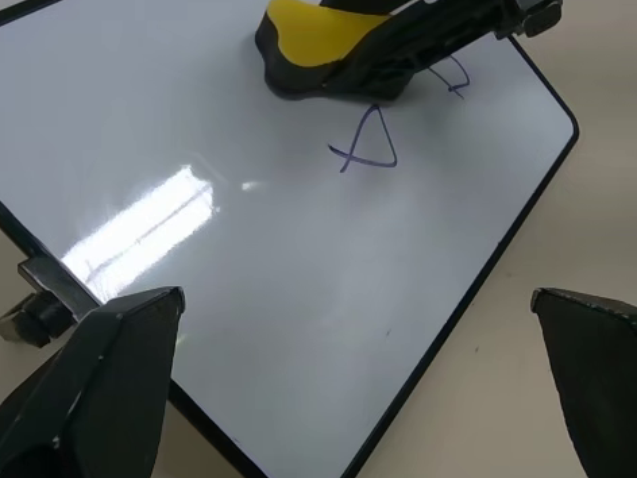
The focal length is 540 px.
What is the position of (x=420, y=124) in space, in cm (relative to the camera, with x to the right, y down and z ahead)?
(4.9, -5.5, 26.0)

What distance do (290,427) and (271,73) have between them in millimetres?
137

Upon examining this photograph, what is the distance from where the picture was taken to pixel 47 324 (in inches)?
6.06

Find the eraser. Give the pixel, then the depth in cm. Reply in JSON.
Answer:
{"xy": [325, 42], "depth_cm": 21.5}

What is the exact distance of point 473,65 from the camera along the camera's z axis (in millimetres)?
294

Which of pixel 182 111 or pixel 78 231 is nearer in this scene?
pixel 78 231

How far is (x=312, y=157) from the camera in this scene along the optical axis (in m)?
0.224

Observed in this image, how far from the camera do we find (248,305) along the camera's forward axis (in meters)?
0.191

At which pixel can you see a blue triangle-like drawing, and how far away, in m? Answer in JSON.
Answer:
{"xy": [366, 147], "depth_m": 0.240}

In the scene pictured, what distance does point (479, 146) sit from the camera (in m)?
0.275

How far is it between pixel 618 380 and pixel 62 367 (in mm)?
77

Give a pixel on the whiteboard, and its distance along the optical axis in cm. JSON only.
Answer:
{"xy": [157, 108], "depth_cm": 19.6}

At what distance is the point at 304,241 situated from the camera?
0.689 ft

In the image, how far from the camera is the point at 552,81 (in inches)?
14.41

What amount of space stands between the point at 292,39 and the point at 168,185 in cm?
7.4

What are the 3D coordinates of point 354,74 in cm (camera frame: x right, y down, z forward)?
(1.4, -6.6, 21.8)

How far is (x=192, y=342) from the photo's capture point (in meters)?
0.178

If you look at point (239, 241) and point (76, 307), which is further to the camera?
point (239, 241)

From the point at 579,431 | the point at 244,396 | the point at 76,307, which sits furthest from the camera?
the point at 244,396

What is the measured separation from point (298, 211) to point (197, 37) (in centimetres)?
8.0
